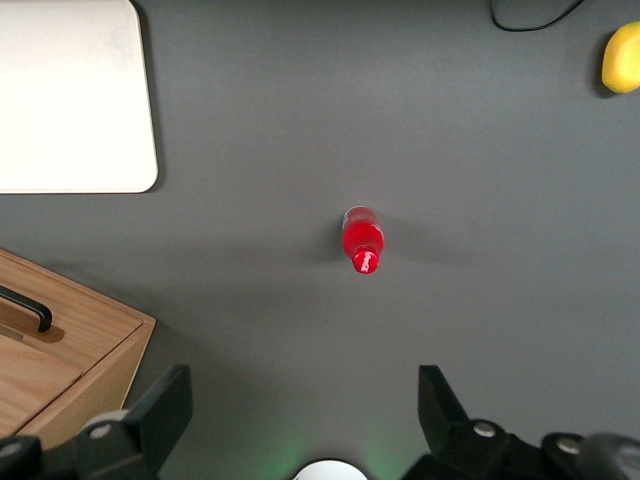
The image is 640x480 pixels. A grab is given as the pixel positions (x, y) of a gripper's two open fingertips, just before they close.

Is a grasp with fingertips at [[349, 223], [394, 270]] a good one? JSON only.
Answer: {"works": true}

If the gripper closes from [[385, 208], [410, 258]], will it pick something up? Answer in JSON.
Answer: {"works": false, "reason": "misses"}

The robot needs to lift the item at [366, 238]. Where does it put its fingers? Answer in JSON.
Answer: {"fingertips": [[341, 253], [387, 244]]}

